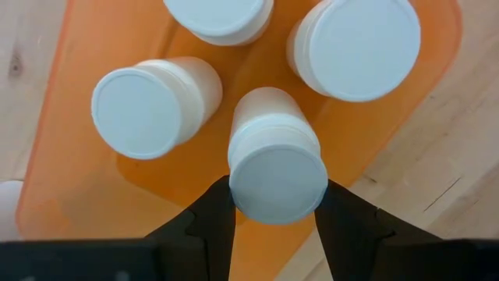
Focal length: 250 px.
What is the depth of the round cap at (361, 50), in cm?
8.2
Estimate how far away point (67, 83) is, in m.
0.166
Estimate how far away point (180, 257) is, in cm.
4.4
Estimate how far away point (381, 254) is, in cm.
5.7
